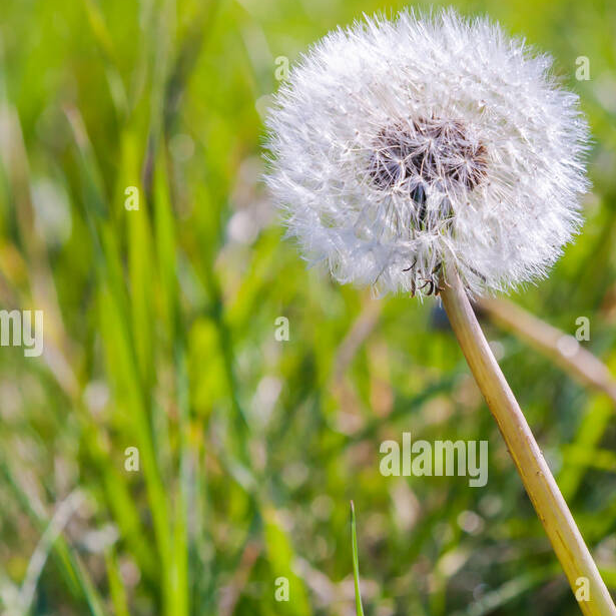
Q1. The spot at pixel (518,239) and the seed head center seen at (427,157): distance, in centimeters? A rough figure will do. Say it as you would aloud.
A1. two centimetres

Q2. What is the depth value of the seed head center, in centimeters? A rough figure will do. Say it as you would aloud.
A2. twenty-one centimetres

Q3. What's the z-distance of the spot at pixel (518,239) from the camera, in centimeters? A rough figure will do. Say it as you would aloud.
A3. twenty-one centimetres

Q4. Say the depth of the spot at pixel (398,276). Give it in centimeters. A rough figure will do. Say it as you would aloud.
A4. twenty centimetres

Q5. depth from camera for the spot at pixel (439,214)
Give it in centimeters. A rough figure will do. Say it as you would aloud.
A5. twenty-one centimetres

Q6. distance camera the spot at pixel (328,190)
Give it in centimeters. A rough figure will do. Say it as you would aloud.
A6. twenty-one centimetres

